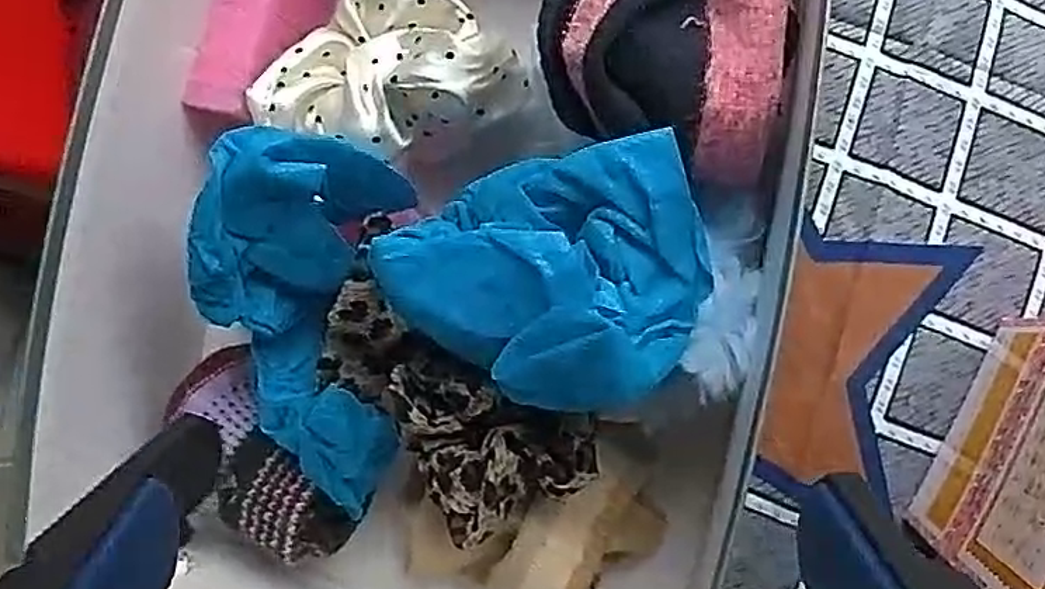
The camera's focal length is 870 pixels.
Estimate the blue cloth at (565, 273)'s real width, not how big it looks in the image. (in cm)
7 cm

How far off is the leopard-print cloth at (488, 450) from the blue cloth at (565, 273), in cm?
6 cm

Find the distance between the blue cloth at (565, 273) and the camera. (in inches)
8 in

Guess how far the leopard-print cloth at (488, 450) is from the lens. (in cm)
23 cm

